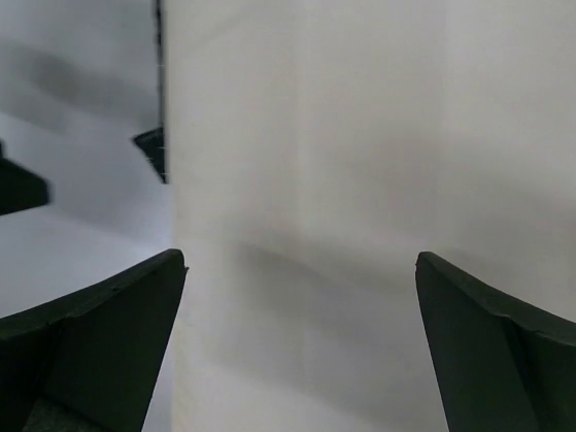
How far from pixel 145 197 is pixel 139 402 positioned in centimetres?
19.6

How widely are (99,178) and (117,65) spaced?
3.14 inches

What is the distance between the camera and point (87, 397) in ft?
0.300

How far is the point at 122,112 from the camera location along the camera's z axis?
28.5 centimetres

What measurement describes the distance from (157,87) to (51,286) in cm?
16.9

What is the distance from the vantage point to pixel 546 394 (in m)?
0.064

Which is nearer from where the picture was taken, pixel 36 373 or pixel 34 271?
pixel 36 373

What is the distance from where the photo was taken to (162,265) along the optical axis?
0.133 m

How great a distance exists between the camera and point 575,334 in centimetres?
7.2

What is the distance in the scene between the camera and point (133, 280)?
0.114m

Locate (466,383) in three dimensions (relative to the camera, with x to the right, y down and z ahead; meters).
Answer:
(0.045, 0.042, 0.099)

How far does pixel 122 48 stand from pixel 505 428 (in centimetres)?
29.7

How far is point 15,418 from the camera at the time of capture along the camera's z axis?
0.071m

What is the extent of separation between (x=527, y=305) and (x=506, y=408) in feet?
0.082

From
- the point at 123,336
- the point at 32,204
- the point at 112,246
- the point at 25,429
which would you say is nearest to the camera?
the point at 25,429

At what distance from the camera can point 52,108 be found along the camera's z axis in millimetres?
291

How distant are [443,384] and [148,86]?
0.256 metres

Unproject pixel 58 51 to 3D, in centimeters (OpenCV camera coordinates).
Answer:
(-15.8, -11.3, 28.3)

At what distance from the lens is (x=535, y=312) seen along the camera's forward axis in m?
0.086

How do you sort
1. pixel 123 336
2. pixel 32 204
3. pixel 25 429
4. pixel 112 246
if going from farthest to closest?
1. pixel 112 246
2. pixel 32 204
3. pixel 123 336
4. pixel 25 429

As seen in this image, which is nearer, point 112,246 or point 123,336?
point 123,336

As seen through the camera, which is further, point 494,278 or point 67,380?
point 494,278

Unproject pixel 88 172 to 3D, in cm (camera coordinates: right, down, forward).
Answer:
(-14.2, -3.1, 29.5)
